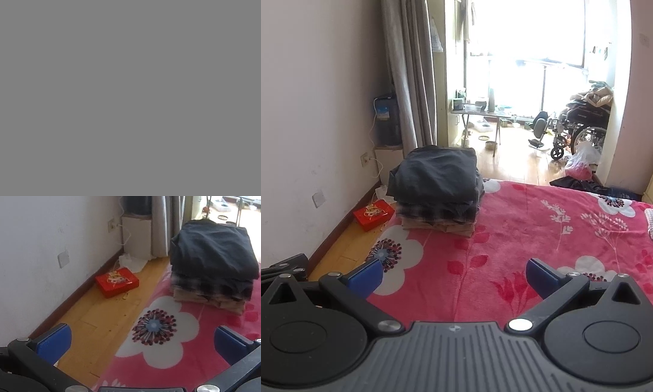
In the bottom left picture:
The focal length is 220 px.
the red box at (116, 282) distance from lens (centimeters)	147.7
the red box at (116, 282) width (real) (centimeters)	26.2
